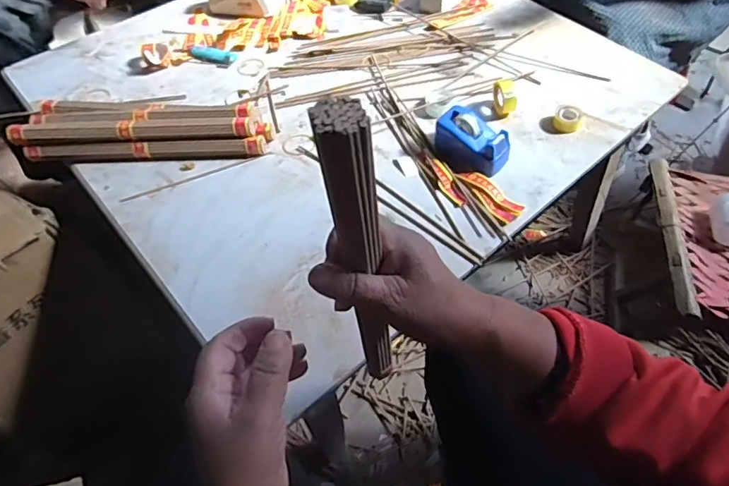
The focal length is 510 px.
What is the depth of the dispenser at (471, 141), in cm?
68.8
